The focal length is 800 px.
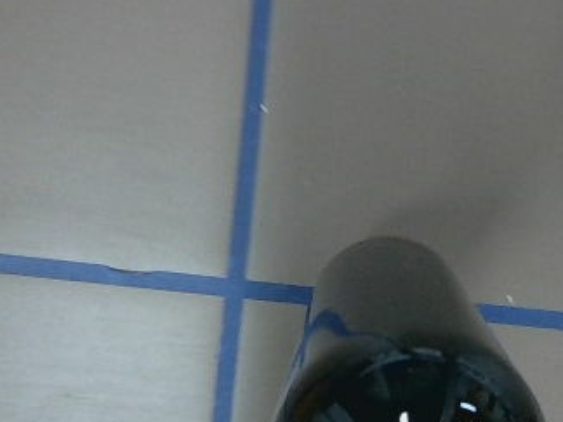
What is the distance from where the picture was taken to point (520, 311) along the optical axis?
1.359ft

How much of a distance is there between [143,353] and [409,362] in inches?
9.97

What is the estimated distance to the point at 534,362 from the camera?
416mm

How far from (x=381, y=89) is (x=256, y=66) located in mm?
64

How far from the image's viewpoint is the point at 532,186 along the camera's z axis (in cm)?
41.0

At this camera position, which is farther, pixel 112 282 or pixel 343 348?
pixel 112 282

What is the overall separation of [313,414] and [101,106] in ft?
0.849

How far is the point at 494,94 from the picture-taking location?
0.408 metres

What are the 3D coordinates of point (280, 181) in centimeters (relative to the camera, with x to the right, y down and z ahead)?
(0.0, -1.5, 41.3)

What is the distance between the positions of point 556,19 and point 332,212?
5.96 inches

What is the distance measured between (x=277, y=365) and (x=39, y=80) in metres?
0.185

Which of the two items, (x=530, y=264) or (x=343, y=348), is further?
(x=530, y=264)

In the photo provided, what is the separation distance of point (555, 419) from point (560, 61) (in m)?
0.191

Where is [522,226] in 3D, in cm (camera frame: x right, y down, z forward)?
(12.6, 0.8, 41.2)

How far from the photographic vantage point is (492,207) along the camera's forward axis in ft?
1.350

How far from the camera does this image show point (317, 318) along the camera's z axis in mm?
278

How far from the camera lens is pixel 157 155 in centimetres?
41.4

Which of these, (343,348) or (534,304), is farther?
(534,304)

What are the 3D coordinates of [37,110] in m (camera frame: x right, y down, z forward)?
(-0.119, -0.049, 0.414)

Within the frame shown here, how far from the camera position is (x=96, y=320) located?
1.378 feet

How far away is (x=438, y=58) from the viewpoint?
40.7 centimetres
